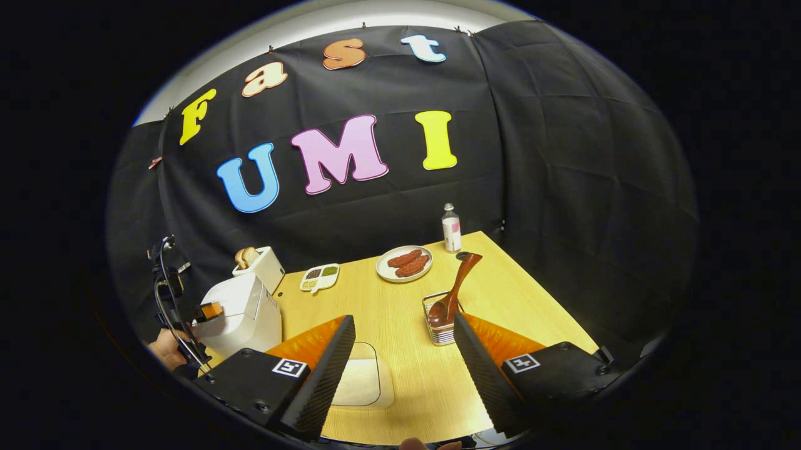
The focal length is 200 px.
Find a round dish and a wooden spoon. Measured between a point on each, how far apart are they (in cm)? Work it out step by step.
Round dish: pixel (385, 270), depth ≈ 67.0 cm
Wooden spoon: pixel (443, 310), depth ≈ 36.9 cm
Gap across the image ≈ 14.4 cm
Depth gap = 67.0 − 36.9 = 30.1 cm
Total distance = √(gap across the image² + depth gap²) = √(14.4² + 30.1²) = 33.4 cm
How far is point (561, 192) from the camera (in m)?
0.62
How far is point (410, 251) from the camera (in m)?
0.74
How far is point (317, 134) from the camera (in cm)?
66.3
